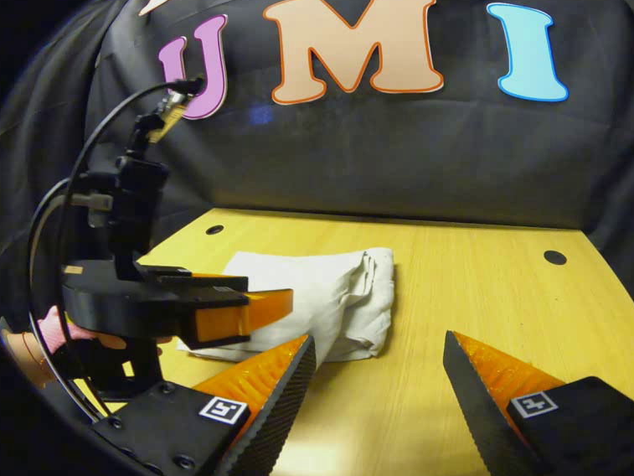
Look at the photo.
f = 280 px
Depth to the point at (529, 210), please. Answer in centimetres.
The point at (529, 210) sits about 46.9 centimetres away.
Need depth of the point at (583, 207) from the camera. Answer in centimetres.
The depth is 39.9 centimetres.
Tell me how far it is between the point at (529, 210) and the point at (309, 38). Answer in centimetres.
Best guess: 66.0 centimetres.
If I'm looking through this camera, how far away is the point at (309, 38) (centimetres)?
That's 42.1 centimetres.
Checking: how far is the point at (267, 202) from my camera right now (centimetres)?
The camera is 73.2 centimetres from the point at (267, 202).
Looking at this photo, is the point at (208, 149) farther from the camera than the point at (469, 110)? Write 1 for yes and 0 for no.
1
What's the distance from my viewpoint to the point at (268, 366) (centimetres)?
It's 11.8 centimetres away.
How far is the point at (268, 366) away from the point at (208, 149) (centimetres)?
Around 71.1 centimetres, point to point.
